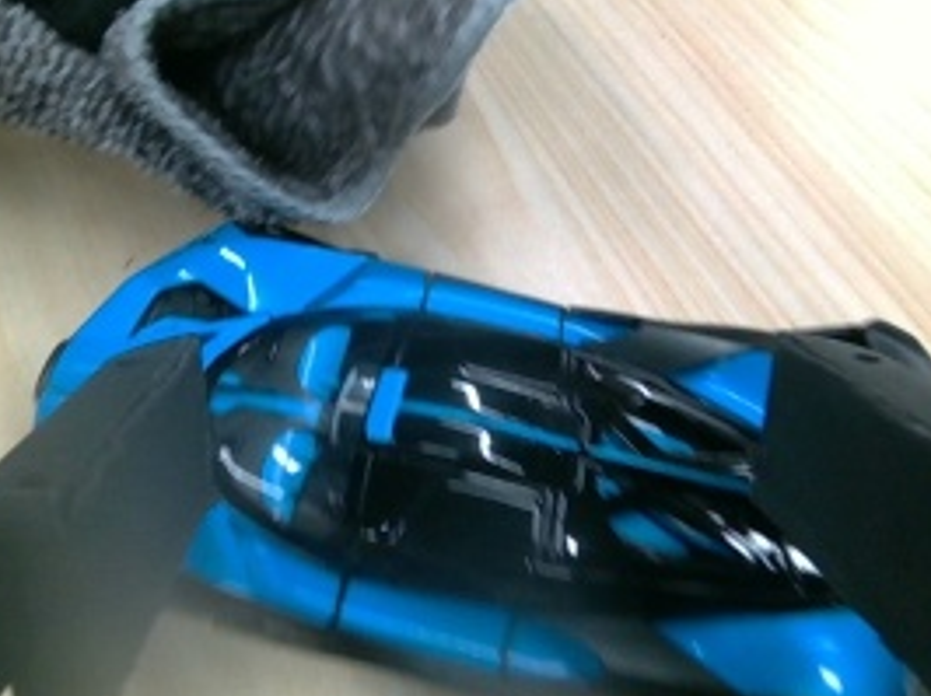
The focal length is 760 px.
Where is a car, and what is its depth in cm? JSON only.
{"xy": [474, 508], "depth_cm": 11.0}
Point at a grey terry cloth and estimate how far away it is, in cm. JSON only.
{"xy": [274, 68], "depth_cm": 12.4}
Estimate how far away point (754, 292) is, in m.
0.165
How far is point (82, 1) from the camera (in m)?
0.123
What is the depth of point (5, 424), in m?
0.147
